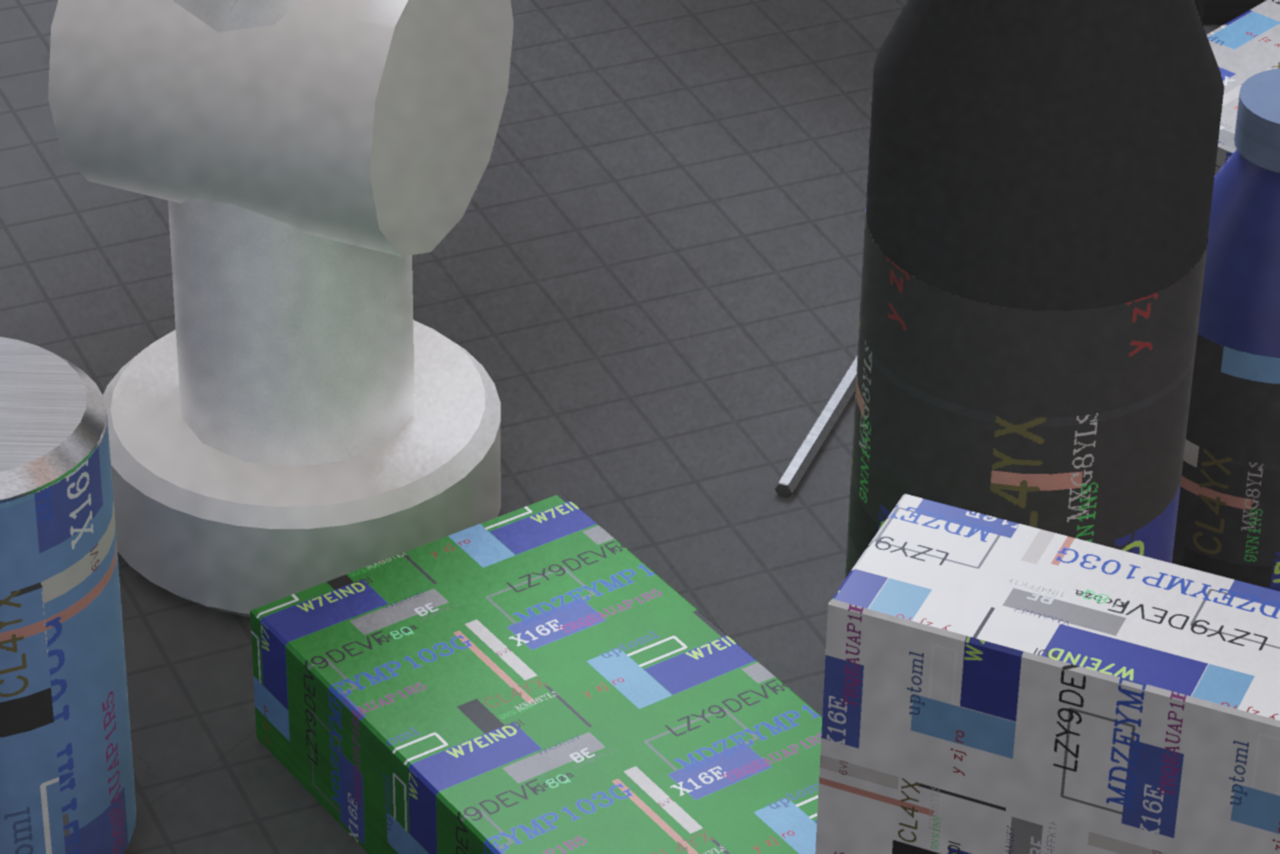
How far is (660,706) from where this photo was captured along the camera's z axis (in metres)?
0.897

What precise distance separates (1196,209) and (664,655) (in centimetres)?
16.9

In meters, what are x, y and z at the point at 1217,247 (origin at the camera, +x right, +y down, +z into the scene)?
(0.140, -0.043, 0.943)

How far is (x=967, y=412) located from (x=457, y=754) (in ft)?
0.458

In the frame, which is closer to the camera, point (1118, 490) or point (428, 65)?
point (1118, 490)

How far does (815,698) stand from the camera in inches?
38.00

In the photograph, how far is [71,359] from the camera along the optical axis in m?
1.089

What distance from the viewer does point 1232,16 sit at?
126.4 centimetres

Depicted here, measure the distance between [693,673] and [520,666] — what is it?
0.040 metres

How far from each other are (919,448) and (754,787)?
85 millimetres

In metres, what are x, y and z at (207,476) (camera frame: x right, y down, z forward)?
(-0.109, 0.012, 0.980)

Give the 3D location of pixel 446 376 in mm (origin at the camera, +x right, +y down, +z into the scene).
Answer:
(-51, -13, 1020)

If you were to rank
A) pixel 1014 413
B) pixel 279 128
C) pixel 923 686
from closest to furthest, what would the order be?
pixel 923 686, pixel 1014 413, pixel 279 128

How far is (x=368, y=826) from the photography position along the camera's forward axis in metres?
0.907

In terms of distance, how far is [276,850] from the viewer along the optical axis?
2.998 ft

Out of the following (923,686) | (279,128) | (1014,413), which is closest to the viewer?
(923,686)

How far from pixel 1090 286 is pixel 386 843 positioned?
21.2 cm

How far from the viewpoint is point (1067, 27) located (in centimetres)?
80.9

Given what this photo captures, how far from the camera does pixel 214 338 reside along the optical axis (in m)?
0.971

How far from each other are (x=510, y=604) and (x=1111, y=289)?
177 millimetres

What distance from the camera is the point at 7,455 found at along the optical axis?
832 mm

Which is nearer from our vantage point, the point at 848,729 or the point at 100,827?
the point at 848,729

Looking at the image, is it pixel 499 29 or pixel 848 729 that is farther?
pixel 499 29
